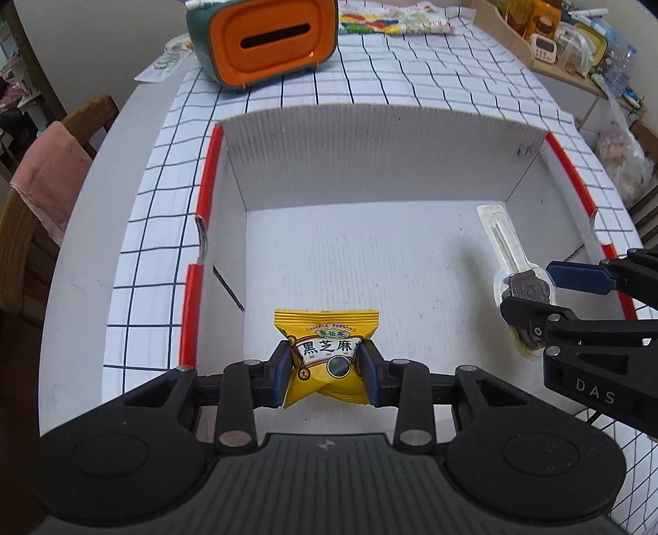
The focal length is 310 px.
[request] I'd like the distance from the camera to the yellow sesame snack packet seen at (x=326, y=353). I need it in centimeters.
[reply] 14.2 cm
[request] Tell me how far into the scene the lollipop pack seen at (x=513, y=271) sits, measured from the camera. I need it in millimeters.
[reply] 183 mm
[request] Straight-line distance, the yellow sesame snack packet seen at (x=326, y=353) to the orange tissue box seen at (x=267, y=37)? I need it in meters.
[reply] 0.400 m
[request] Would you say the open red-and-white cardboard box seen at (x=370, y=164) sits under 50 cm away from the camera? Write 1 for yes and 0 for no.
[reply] 1
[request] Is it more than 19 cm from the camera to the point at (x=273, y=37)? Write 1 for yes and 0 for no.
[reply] 1
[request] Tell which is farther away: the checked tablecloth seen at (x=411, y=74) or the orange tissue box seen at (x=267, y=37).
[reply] the checked tablecloth
